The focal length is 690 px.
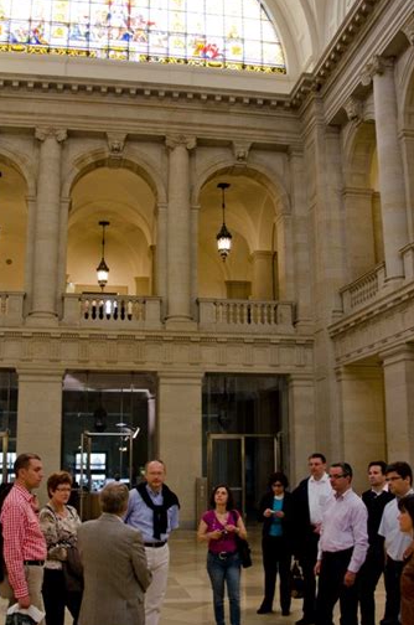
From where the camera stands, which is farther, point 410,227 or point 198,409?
point 198,409

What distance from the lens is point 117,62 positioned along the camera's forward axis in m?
21.8

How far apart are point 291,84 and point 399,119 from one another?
663cm

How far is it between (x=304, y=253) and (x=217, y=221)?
7.97m

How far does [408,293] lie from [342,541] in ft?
31.6

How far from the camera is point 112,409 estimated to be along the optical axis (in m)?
20.2

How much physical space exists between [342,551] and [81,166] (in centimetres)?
1684

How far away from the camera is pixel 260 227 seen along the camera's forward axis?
27316 mm

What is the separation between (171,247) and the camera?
20.7 metres

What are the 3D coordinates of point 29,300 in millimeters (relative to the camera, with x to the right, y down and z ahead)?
(-5127, -338, 19866)

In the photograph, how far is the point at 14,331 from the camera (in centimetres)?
1933

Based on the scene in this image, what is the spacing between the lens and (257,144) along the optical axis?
21966mm

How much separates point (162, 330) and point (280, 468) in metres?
5.48

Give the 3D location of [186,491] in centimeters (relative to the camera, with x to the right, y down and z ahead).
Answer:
(-57, 494, 1903)

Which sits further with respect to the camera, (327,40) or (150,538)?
(327,40)

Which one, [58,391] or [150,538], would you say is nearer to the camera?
[150,538]

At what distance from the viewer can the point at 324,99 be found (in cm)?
2103

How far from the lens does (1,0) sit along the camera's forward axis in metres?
22.0

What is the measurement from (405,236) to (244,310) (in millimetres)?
6049

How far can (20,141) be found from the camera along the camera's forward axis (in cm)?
2103

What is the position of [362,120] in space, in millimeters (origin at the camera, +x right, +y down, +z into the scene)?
(4250, -5236, 19304)

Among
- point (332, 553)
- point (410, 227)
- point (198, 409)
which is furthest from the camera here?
point (198, 409)

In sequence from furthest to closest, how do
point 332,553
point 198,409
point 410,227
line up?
point 198,409
point 410,227
point 332,553
